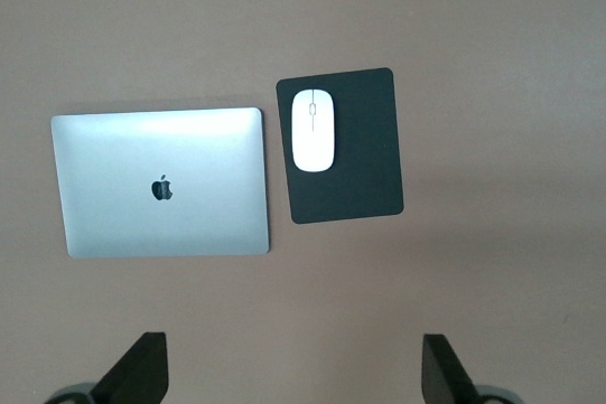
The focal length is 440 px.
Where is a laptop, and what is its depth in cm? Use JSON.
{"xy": [157, 182], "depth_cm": 62.8}
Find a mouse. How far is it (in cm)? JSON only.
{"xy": [311, 110], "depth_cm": 60.6}
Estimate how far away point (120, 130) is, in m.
0.62
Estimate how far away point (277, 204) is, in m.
0.64
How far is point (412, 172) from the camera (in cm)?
62.5
